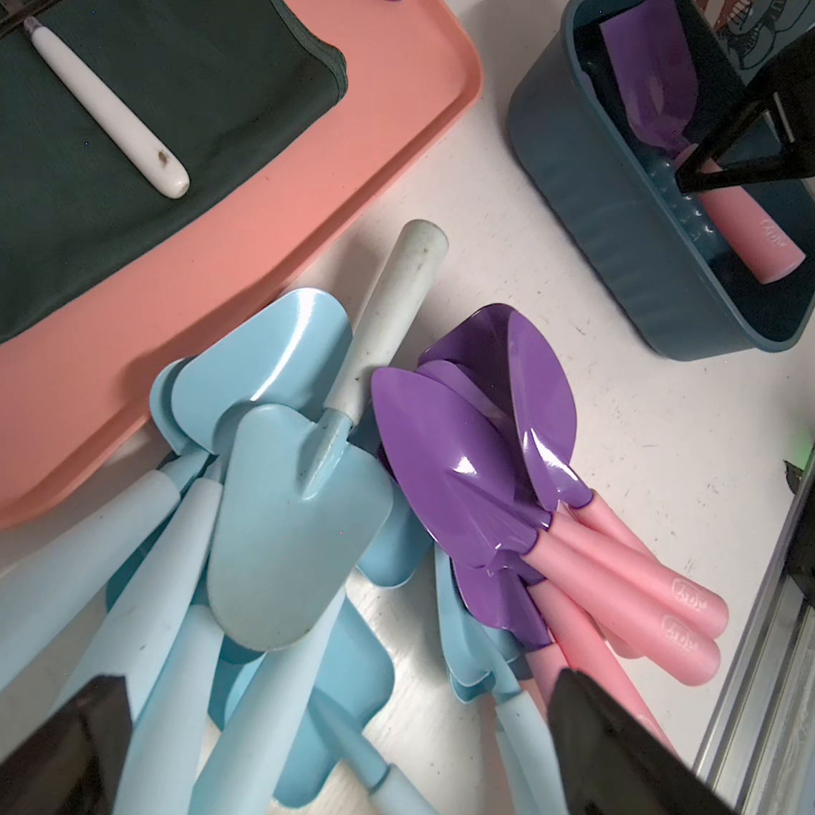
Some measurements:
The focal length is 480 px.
Which side would I find the dark blue oblong storage box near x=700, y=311 on relative to my fingers, left or right?
Answer: right
What's the along-axis gap between the gripper tips and the dark blue oblong storage box, in inches?
Answer: 8.9 inches
